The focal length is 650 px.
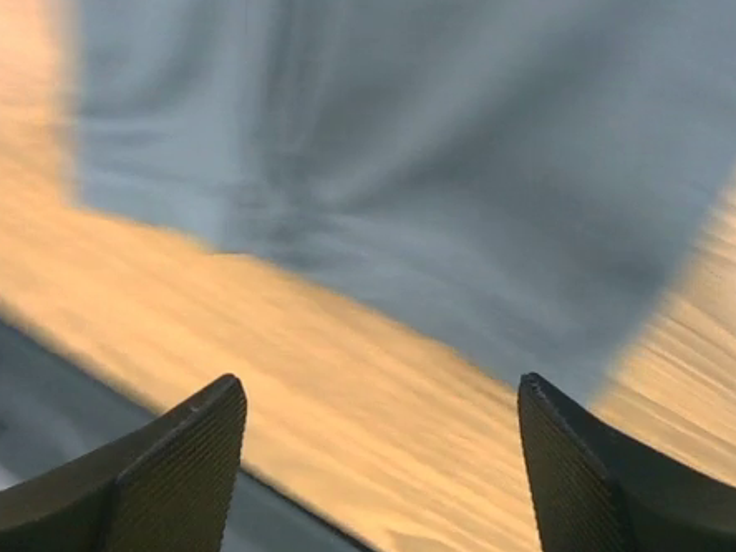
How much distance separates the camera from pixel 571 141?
174 mm

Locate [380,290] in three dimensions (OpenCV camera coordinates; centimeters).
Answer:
(0.4, 0.5, 22.4)

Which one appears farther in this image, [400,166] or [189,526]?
[400,166]

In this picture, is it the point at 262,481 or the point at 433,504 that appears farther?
the point at 262,481

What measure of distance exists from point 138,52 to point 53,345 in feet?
0.538

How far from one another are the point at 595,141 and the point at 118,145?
0.552ft

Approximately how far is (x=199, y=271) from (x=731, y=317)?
0.185 meters

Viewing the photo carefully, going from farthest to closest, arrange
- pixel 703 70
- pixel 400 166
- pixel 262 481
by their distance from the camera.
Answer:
pixel 262 481, pixel 400 166, pixel 703 70

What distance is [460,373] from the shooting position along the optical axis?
0.225m

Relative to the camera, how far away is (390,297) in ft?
0.732

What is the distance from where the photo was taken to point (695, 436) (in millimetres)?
197

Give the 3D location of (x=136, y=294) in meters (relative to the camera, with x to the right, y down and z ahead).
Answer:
(-0.097, 0.008, 0.277)

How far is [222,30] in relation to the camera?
20.4cm

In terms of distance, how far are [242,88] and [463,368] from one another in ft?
0.385

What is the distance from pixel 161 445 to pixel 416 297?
0.127 metres

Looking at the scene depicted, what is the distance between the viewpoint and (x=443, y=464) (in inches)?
9.75

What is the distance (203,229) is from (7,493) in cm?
16.5

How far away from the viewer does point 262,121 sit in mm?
212

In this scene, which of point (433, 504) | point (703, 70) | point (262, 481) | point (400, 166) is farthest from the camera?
point (262, 481)

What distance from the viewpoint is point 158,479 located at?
9.5 cm

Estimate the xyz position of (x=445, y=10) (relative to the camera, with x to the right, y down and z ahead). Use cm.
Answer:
(2.1, -7.0, 17.4)

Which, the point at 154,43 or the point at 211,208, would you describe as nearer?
the point at 154,43

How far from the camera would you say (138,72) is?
0.225 metres
